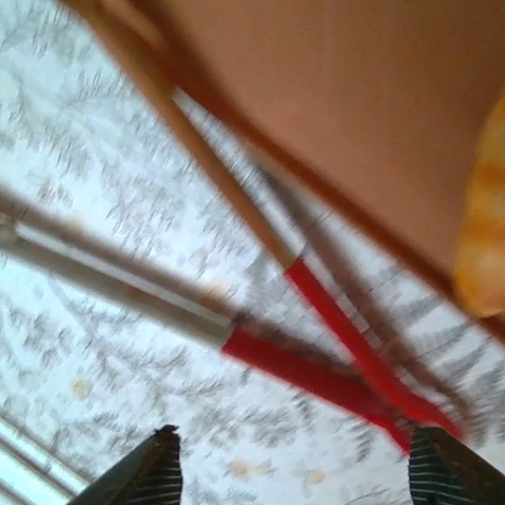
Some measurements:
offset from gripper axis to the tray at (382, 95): right 3.5cm, then up 5.8cm
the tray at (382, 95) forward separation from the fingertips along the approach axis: 13.1cm
